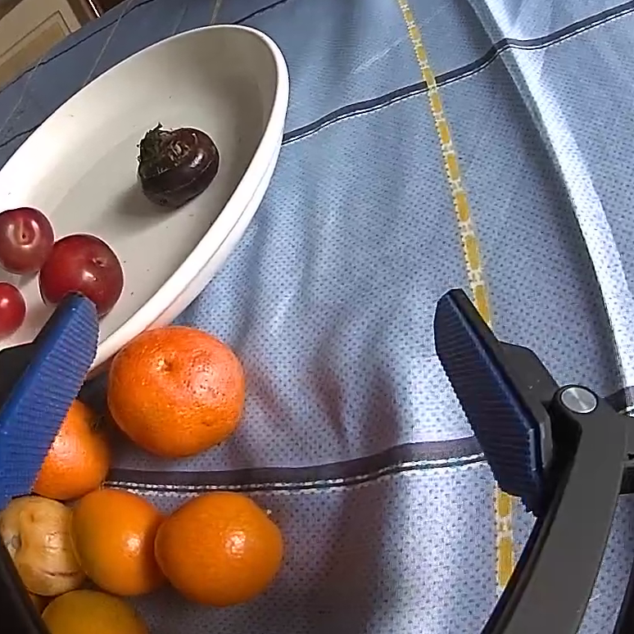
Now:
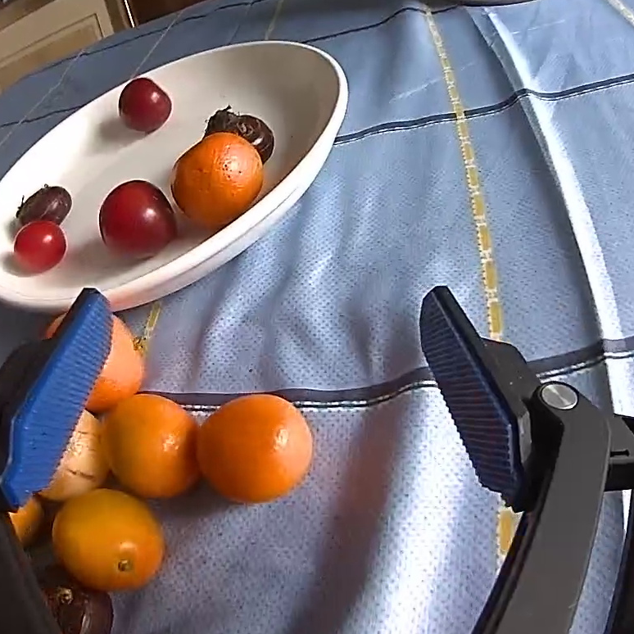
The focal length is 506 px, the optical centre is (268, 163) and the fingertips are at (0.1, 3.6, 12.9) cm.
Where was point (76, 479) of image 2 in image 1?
[56, 579]
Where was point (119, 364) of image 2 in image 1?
[82, 445]
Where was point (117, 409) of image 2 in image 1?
[83, 501]
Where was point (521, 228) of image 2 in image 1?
[517, 233]
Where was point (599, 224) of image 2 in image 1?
[614, 217]
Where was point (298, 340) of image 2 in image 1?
[264, 406]
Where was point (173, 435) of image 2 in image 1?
[136, 535]
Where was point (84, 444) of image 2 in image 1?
[57, 541]
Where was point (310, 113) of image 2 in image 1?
[253, 111]
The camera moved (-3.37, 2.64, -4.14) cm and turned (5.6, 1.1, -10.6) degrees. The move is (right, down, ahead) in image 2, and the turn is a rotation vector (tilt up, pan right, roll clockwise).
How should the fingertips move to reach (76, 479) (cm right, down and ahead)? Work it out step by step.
In image 1: (56, 579)
Lens distortion: too large to triangulate
Depth ≈ 14.5 cm
Right of the camera ≈ -6.9 cm
Down from the camera ≈ 11.3 cm
From the fingertips = (right, down, depth) - fingertips = (-6.9, 11.3, 14.5) - (0.1, 3.6, 12.9) = (-7.0, 7.7, 1.6) cm
Between the fingers? no
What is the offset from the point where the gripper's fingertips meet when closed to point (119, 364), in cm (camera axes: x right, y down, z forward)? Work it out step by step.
In image 1: (82, 445)
Lens distortion: too large to triangulate
Depth ≈ 18.1 cm
Right of the camera ≈ -5.9 cm
Down from the camera ≈ 7.9 cm
From the fingertips = (right, down, depth) - fingertips = (-5.9, 7.9, 18.1) - (0.1, 3.6, 12.9) = (-6.0, 4.3, 5.2) cm
Between the fingers? no
